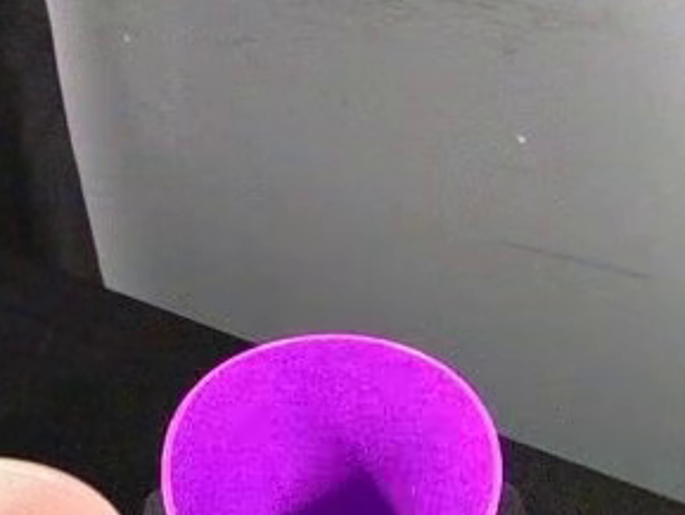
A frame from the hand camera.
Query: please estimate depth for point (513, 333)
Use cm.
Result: About 80.2 cm
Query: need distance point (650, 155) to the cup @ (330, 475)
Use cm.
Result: About 56.6 cm
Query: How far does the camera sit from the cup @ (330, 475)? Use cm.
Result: About 17.1 cm
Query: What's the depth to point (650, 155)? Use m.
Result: About 0.680 m
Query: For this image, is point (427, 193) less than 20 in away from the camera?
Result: No
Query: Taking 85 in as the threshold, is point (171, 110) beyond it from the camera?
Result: No
